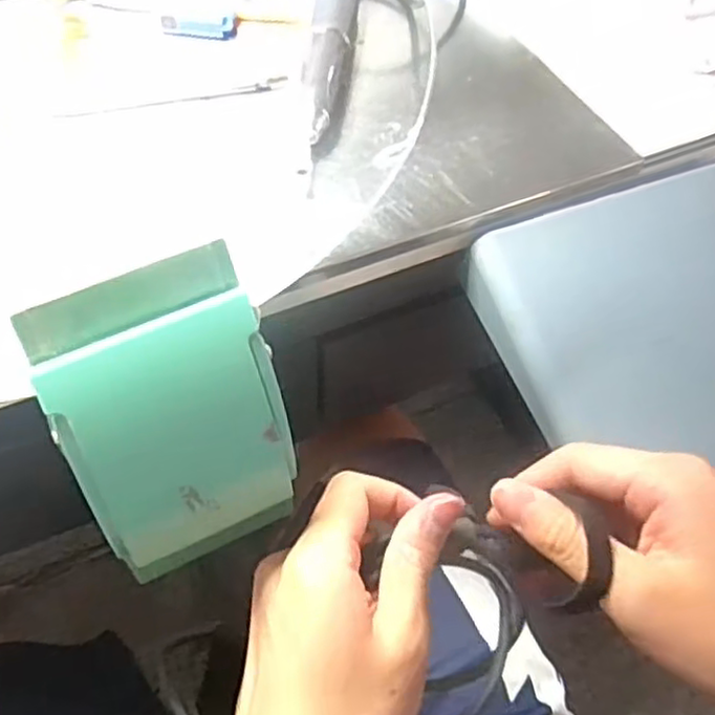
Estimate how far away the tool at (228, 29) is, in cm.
43.3
